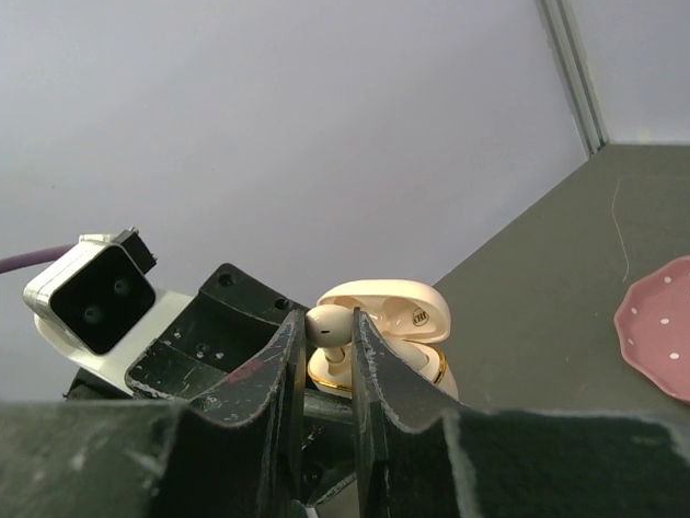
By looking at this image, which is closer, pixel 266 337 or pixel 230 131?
pixel 266 337

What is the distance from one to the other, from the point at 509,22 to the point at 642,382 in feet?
1.88

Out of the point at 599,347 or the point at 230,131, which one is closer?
the point at 599,347

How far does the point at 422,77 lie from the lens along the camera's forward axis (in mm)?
653

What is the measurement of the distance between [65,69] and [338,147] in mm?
350

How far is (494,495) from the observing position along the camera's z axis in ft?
0.10

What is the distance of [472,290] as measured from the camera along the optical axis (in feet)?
2.04

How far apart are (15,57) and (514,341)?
65.2cm

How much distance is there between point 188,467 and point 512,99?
2.612 ft

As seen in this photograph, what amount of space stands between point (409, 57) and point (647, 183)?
388 millimetres

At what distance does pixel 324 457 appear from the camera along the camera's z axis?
0.17m

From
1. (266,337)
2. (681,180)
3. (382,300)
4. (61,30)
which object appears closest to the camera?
(382,300)

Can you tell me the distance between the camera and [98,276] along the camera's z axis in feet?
0.63

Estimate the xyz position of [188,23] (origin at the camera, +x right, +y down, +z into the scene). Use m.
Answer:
(-0.193, -0.291, 0.526)

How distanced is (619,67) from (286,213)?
0.57m

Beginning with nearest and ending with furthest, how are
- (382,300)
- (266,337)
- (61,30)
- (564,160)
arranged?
(382,300) → (266,337) → (61,30) → (564,160)

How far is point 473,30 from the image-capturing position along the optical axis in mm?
664

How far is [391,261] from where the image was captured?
0.71 meters

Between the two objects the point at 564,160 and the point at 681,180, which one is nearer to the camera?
the point at 681,180

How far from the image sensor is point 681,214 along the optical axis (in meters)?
0.53

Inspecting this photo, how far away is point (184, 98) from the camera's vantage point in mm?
544

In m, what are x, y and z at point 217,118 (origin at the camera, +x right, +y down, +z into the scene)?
(-0.168, -0.185, 0.564)

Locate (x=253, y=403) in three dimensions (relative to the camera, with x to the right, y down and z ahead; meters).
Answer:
(-0.016, 0.025, 0.074)
